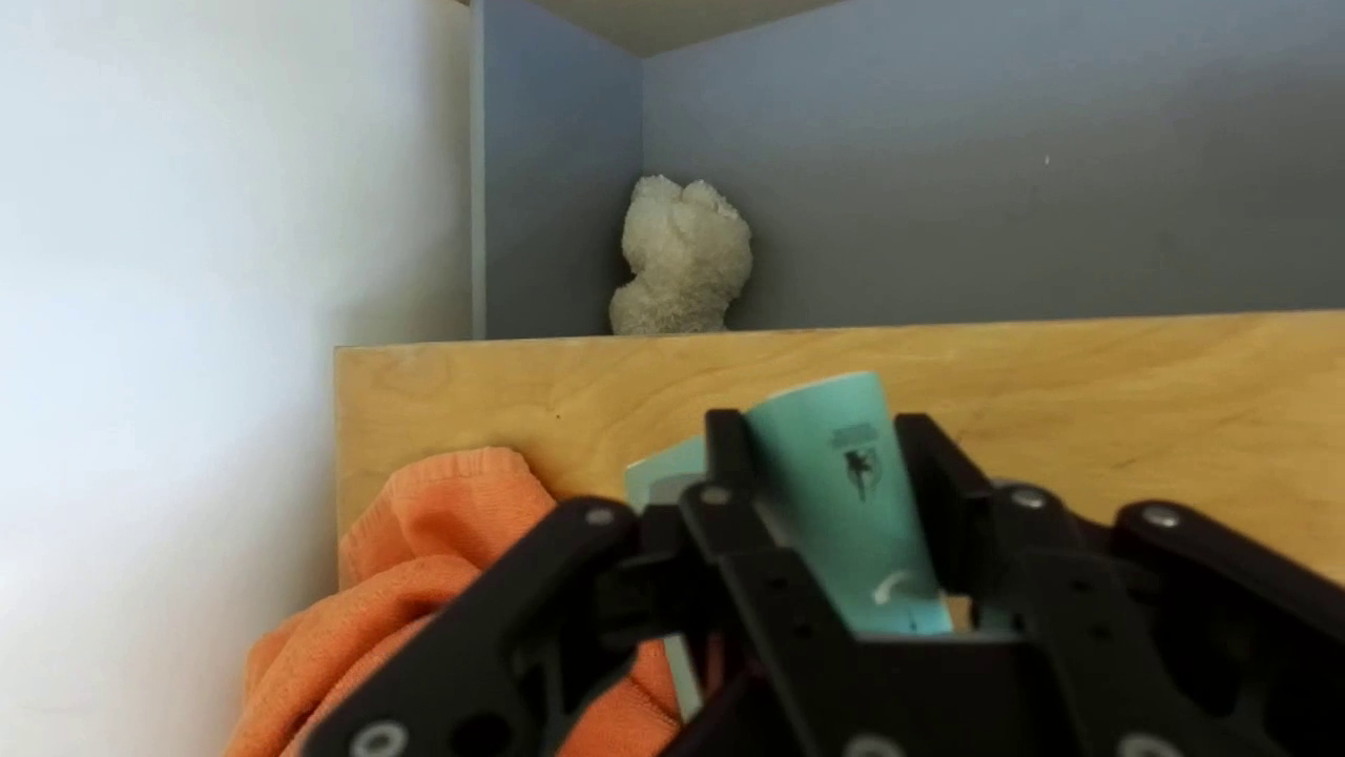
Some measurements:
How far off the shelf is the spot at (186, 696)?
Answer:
Its height is 5.4cm.
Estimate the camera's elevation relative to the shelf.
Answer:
The camera is at 24.4cm.
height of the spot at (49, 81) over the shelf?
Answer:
Its height is 11.1cm.
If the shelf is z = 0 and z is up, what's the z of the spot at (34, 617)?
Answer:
It's 12.0cm up.
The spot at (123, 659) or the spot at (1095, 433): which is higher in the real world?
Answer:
It's the spot at (123, 659).
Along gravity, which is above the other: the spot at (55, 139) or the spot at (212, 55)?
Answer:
It's the spot at (55, 139).
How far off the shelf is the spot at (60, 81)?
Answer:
It's 10.7cm up.
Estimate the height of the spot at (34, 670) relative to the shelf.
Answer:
It's 12.0cm up.
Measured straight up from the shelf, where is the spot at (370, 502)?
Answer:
Its height is 0.0cm.
